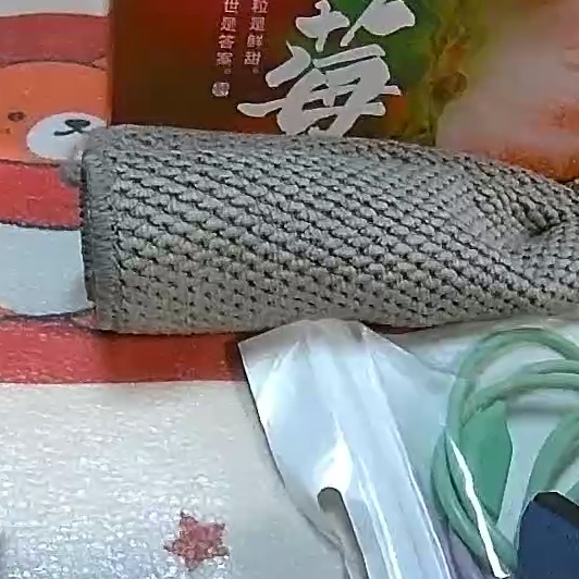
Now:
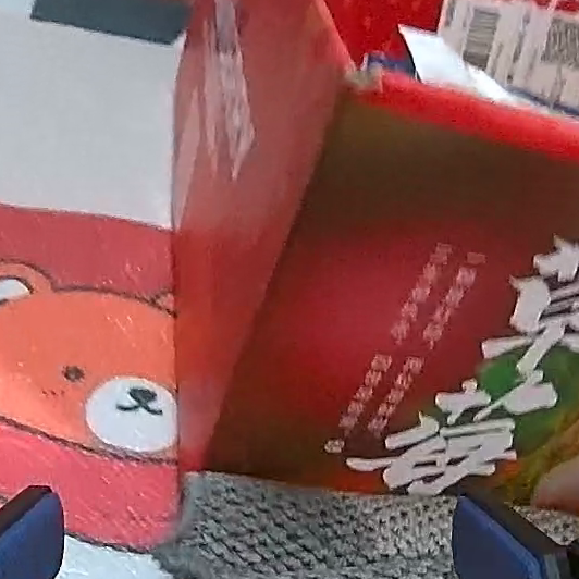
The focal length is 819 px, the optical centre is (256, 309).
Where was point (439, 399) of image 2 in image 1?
[299, 24]
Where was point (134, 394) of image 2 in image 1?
[70, 123]
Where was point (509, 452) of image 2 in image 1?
[391, 86]
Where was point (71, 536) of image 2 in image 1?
[10, 223]
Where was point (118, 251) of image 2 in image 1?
[59, 34]
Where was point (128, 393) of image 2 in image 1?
[65, 123]
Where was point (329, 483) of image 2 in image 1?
[227, 128]
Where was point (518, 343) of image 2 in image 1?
out of view
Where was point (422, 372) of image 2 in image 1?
out of view
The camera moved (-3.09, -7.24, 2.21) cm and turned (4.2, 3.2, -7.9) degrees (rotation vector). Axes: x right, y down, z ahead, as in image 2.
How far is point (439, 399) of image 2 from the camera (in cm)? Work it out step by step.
Match in image 1: (299, 24)
Lens distortion: too large to triangulate
Depth by eye ≈ 17.2 cm
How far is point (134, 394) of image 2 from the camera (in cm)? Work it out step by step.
Match in image 1: (70, 123)
Lens distortion: too large to triangulate
Depth by eye ≈ 22.7 cm
